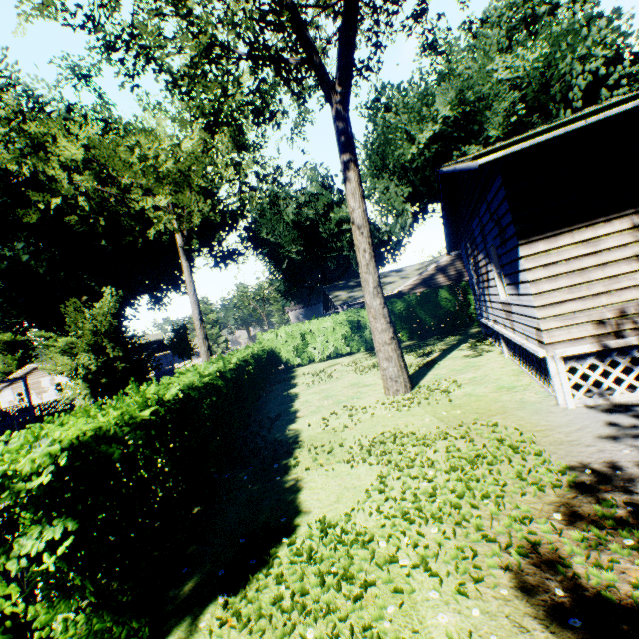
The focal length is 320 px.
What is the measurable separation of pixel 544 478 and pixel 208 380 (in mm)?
5518

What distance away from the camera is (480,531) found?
3439mm

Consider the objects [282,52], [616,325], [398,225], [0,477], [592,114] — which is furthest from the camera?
[398,225]

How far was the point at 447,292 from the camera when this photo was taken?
64.0ft

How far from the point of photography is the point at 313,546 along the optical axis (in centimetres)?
386

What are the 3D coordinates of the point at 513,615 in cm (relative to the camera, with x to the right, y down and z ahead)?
(153, 233, 251)

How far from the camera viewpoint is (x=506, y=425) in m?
5.72

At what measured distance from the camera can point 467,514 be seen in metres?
3.72

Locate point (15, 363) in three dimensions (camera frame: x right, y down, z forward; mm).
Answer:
(-45586, 6662, 47906)

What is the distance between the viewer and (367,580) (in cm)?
313

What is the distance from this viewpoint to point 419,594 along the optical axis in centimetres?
289

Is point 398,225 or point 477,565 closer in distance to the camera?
point 477,565

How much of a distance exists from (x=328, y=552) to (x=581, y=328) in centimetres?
552

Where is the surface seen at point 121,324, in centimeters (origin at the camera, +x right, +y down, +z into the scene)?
(-630, 17, 1016)

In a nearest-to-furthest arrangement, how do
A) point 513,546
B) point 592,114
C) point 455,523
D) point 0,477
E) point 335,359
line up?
point 0,477, point 513,546, point 455,523, point 592,114, point 335,359

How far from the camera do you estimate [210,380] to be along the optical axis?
6660 millimetres

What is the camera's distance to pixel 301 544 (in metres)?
3.91

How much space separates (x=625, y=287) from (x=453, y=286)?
14788 millimetres

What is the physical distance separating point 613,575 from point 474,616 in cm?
117

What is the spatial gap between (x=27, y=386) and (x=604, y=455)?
41.6 metres

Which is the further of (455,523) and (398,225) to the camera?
(398,225)

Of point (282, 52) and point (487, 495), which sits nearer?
point (487, 495)

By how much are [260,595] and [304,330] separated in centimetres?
1796
